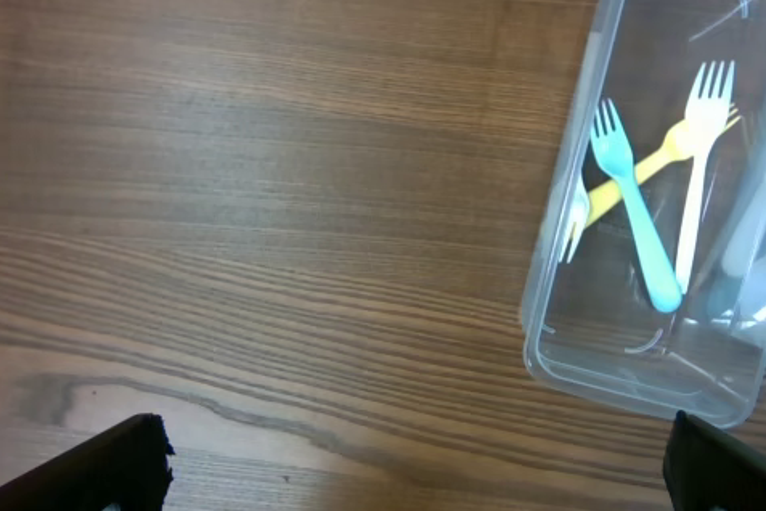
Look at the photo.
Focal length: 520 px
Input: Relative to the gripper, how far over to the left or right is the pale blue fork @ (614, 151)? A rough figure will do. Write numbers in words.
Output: fourteen centimetres to the right
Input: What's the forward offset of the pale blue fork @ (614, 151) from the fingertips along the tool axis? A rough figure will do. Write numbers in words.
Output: thirty-one centimetres
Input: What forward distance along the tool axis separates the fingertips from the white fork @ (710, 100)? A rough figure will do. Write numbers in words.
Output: thirty-two centimetres
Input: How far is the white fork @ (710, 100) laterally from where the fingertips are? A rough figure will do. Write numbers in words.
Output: twenty-one centimetres to the right
